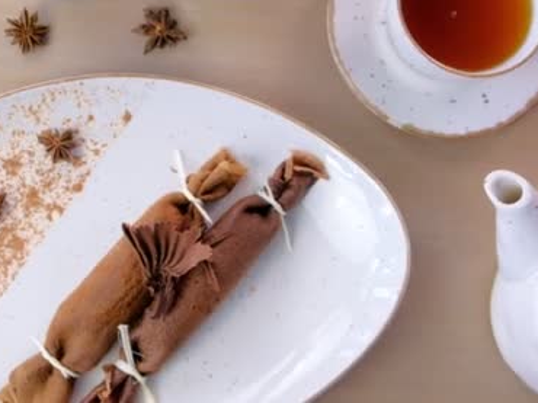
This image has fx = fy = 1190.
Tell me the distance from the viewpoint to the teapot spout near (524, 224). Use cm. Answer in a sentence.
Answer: The teapot spout near (524, 224) sits about 65.0 cm away.
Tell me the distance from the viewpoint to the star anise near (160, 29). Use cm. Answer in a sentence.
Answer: The star anise near (160, 29) sits about 73.5 cm away.
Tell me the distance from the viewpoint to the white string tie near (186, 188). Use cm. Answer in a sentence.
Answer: The white string tie near (186, 188) sits about 71.6 cm away.
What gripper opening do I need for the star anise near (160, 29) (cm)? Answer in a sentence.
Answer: I'd say 3.1 cm.
